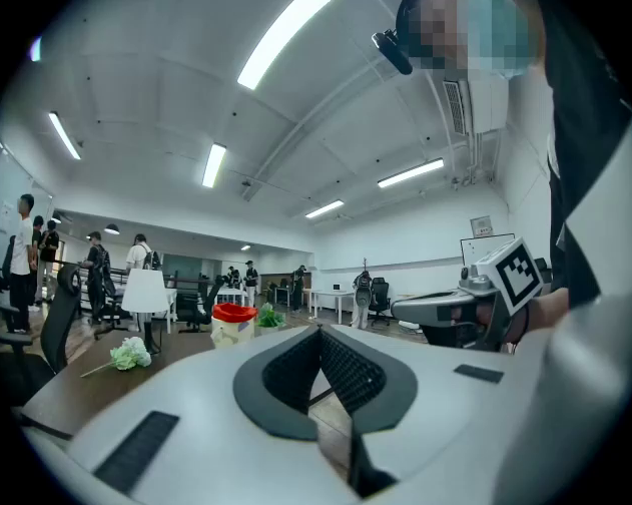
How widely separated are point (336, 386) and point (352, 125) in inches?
118.83

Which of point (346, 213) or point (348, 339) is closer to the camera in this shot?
point (348, 339)

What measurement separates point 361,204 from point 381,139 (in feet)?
6.461

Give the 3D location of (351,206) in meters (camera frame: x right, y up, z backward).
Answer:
(1.040, 1.354, -4.314)

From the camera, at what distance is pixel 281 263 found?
5.797 metres

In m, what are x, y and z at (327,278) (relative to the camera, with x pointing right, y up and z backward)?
(0.380, -0.883, -5.157)

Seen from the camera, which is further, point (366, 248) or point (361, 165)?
point (366, 248)

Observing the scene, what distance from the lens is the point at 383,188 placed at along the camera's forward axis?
342.2cm

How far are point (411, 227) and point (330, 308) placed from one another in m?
3.499

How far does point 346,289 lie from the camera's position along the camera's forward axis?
4.420 meters

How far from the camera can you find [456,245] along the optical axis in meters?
2.629

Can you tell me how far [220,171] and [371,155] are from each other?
3443 mm

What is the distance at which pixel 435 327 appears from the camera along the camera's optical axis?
5.91 inches

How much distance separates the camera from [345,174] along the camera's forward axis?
3.280m

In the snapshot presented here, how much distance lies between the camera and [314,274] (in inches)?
212.30

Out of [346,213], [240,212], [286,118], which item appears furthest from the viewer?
[346,213]

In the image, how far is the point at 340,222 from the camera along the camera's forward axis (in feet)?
16.372

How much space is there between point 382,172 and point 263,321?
3.373 meters

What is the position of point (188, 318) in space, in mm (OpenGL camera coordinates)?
(-1987, -1034, -1849)

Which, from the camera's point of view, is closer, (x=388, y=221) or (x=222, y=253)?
(x=388, y=221)

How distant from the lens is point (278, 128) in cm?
218.1

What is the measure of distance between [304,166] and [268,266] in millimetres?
3950

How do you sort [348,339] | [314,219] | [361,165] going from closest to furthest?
[348,339] → [361,165] → [314,219]
